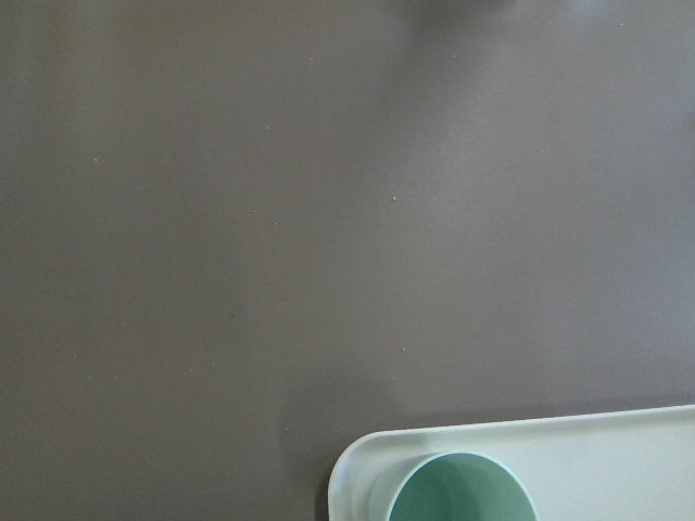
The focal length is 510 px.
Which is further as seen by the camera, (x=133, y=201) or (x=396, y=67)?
(x=396, y=67)

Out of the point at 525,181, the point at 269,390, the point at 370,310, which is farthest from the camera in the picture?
the point at 525,181

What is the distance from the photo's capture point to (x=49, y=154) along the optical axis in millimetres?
334

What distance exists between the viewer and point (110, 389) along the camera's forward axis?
0.987 feet

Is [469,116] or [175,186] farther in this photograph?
[469,116]

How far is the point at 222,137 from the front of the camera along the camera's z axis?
0.358m

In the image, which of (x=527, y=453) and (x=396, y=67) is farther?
(x=396, y=67)

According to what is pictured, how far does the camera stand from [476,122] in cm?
39.6

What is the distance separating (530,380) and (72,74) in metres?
0.382

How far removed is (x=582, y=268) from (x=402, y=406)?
0.563ft

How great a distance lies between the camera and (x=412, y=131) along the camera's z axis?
38.4cm

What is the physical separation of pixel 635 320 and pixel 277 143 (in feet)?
0.955

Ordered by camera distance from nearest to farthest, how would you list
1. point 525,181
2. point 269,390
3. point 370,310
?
point 269,390 → point 370,310 → point 525,181

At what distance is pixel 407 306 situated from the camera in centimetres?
34.5

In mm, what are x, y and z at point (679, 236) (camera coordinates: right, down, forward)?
(261, -22, 396)

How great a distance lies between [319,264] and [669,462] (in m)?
0.273

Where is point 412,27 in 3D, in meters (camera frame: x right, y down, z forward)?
(0.052, -0.192, 0.411)

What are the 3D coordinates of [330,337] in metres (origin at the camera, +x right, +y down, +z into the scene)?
(-0.011, 0.048, 0.331)

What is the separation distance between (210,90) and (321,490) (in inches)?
11.11

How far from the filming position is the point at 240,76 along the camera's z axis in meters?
0.374

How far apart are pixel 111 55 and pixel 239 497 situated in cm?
31.2

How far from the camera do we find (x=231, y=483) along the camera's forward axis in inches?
11.70

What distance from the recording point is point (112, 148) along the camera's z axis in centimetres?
34.3
